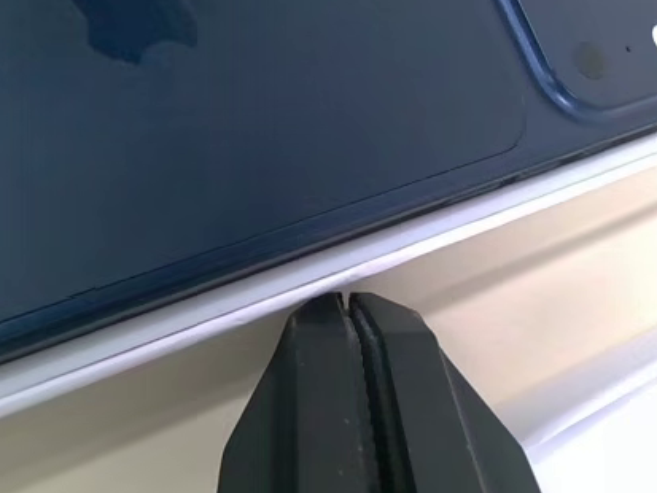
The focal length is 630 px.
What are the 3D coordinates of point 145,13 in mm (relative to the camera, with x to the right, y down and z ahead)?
(-26, -33, 90)

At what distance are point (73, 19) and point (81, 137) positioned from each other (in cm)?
1.8

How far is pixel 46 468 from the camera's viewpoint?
9.9 centimetres

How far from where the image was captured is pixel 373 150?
0.315 ft

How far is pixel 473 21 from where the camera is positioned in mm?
111

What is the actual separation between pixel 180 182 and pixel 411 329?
36 mm

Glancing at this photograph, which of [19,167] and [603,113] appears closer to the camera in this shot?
[19,167]

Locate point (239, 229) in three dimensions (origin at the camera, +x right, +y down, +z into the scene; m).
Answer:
(-0.012, -0.002, 0.085)

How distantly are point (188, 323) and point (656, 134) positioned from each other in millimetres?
102

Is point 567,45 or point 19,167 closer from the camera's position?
point 19,167

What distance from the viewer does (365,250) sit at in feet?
0.317

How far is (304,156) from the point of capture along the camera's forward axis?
3.60 inches

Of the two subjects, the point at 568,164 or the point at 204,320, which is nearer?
the point at 204,320

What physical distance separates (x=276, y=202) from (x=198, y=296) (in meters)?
0.017

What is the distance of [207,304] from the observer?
87 mm

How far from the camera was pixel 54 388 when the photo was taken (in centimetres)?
7.9

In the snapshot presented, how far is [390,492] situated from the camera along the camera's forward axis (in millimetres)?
61

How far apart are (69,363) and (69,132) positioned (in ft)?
0.100

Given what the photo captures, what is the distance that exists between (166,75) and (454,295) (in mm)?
82

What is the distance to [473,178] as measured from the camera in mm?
103

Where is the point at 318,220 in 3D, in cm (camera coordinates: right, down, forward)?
(-0.1, -0.4, 9.0)
